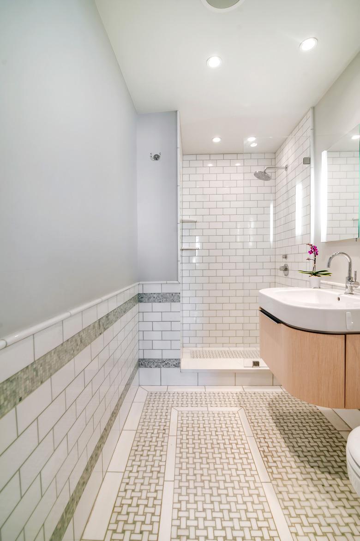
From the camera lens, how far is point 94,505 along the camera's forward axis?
4.20ft

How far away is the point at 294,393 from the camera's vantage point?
4.66 feet

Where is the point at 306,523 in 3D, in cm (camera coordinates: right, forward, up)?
(57, 119, -114)

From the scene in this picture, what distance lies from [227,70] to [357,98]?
2.97 feet

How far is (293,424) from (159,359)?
3.96 ft

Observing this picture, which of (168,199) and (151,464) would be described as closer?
(151,464)

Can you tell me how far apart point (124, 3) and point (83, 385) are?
1.96m

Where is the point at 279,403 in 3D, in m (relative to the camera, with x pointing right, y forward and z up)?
(0.83, 2.20, -1.11)

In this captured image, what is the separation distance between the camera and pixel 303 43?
1.65 m

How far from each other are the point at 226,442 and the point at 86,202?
1713 millimetres

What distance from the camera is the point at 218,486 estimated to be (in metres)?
1.40

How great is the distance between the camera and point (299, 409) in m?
2.10

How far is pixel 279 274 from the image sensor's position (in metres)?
2.83

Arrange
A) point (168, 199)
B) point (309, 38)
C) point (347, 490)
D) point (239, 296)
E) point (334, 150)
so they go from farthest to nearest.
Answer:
point (239, 296) > point (168, 199) > point (334, 150) > point (309, 38) > point (347, 490)

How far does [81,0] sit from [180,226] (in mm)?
1733

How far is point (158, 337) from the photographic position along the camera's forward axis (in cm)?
250

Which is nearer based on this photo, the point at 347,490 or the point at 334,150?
the point at 347,490

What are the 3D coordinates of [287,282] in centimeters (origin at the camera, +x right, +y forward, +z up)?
(112, 274, -13)

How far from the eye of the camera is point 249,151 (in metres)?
2.84

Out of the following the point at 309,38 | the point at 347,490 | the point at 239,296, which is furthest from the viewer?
the point at 239,296

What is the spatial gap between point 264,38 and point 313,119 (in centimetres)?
100

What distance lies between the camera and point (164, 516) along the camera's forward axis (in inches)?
48.4

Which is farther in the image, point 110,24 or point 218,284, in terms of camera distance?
point 218,284
